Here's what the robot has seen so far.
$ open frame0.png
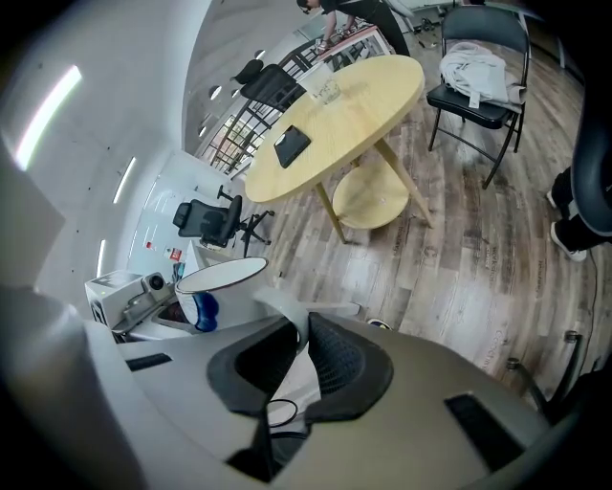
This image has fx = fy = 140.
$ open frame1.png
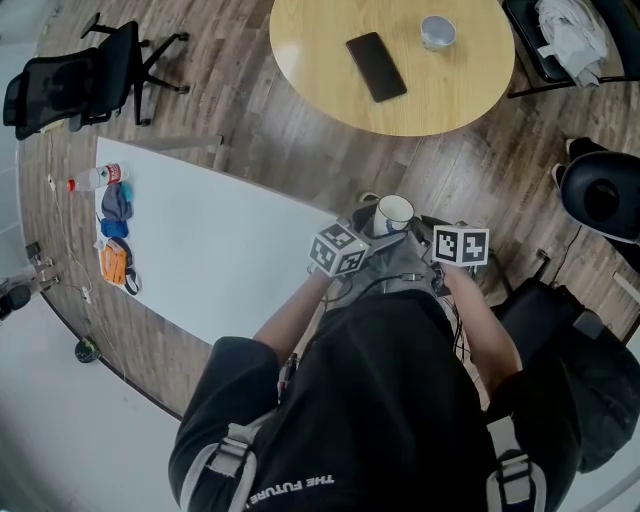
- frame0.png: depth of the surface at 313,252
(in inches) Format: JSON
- {"answer_in": 44.9}
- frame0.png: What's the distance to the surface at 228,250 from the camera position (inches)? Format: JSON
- {"answer_in": 96.3}
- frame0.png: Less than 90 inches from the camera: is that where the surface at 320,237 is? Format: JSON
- {"answer": true}
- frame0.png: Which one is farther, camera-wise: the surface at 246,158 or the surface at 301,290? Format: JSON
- {"answer": "surface at 246,158"}
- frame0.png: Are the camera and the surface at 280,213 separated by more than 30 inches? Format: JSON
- {"answer": true}
